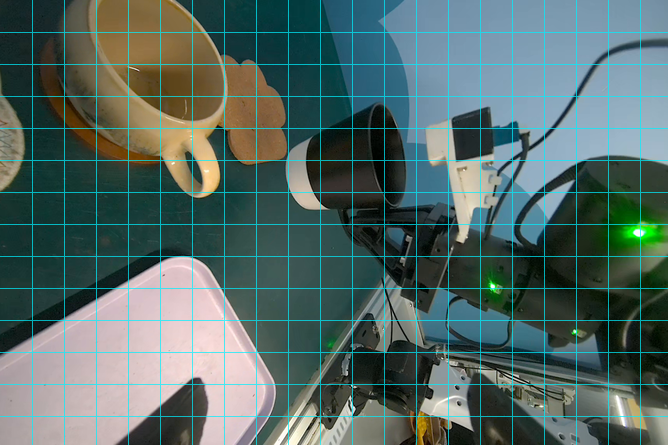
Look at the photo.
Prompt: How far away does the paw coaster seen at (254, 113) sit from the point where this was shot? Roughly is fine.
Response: about 335 millimeters

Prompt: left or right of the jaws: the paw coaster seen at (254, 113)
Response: left

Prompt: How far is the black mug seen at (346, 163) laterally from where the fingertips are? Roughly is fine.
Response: right: 11 millimeters

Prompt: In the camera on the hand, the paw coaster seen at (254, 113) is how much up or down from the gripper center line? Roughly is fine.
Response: up: 70 millimeters

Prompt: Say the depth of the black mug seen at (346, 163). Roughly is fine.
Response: about 231 millimeters

